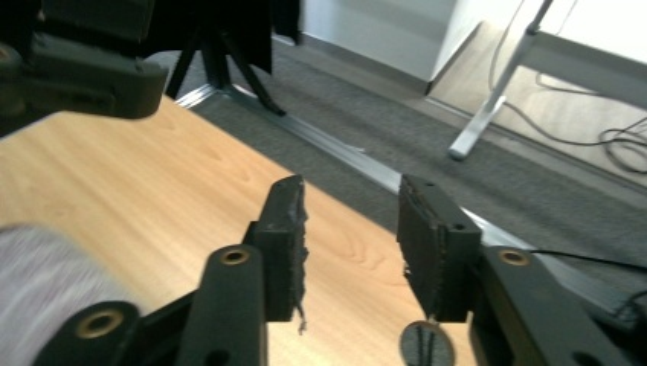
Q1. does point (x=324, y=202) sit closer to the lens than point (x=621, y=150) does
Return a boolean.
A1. true

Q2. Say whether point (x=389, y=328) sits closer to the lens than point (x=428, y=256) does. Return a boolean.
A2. false

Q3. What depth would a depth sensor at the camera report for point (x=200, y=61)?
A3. 1.62 m

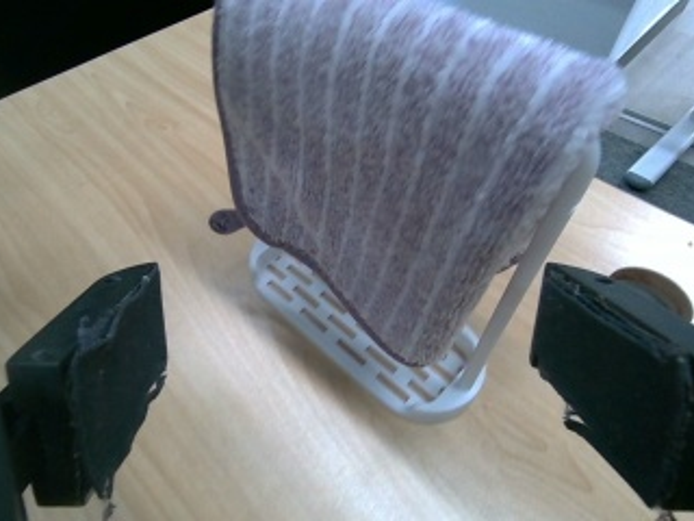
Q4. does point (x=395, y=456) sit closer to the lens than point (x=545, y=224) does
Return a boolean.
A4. false

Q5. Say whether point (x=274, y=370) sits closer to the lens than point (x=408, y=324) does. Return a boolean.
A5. false

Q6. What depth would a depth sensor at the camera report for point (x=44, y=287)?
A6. 0.31 m

